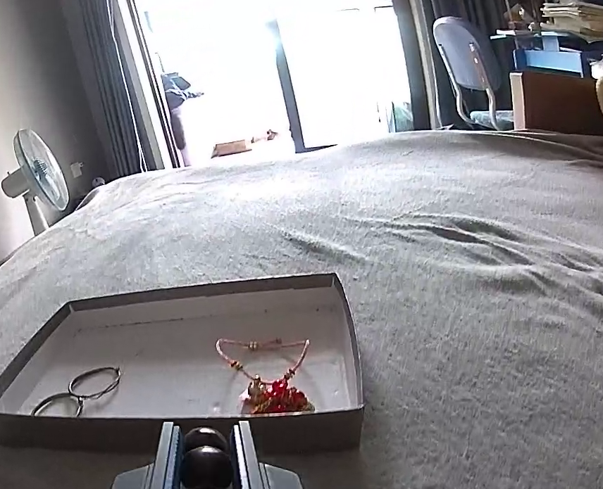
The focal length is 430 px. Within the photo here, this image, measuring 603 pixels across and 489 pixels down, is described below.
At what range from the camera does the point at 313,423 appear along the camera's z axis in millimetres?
246

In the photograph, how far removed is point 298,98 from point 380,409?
2663 mm

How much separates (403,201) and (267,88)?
237.8 cm

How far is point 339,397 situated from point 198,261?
32.9 centimetres

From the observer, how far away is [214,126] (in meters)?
3.077

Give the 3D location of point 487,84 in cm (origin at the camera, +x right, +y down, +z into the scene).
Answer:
(62.2, -54.0, 126.3)

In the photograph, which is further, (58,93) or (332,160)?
(58,93)

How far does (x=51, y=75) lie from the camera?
2.155 meters

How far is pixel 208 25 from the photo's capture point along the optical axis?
269.3 cm

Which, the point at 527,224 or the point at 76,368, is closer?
the point at 76,368

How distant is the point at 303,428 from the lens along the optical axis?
9.74 inches

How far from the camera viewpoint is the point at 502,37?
155.9 cm

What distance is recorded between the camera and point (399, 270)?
480 millimetres

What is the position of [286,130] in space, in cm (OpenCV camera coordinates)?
(-7.6, -77.2, 287.4)

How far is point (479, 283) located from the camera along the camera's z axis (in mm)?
434

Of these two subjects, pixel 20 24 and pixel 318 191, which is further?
pixel 20 24

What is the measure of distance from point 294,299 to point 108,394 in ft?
0.649
